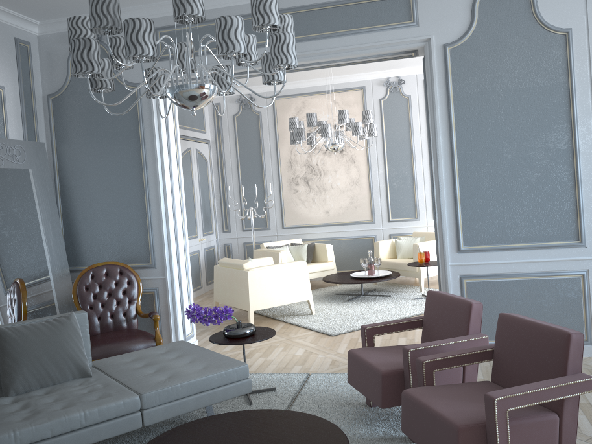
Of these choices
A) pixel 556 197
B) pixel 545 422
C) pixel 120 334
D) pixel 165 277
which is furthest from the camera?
pixel 165 277

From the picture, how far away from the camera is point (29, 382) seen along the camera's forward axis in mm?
2859

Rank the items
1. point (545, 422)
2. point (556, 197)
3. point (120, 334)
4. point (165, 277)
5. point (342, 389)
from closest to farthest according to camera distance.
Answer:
1. point (545, 422)
2. point (342, 389)
3. point (556, 197)
4. point (120, 334)
5. point (165, 277)

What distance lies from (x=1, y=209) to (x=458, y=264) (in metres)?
3.19

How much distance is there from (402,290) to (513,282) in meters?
2.81

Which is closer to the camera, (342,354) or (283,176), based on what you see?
(342,354)

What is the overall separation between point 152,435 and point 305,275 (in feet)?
9.24

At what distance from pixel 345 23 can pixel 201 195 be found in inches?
165

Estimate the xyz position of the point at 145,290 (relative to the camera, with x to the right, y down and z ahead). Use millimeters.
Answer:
(-1179, 538, 4538)

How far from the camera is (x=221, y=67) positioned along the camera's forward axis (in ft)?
9.60

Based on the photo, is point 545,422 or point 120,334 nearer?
point 545,422

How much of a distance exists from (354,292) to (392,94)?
271cm

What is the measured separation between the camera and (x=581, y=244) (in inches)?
149

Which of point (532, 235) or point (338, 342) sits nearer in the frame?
point (532, 235)

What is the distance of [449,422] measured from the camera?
2.15m

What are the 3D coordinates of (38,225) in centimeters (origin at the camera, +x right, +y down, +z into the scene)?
(-193, 2, 434)

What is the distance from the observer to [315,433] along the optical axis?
2.43 meters

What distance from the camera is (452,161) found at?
3.95 meters

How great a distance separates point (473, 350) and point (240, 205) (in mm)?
5809

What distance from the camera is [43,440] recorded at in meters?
2.46

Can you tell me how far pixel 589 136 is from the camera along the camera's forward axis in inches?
147

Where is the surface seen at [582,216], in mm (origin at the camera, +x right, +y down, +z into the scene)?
(1894, -35, 3779)

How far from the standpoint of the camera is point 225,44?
6.99 ft
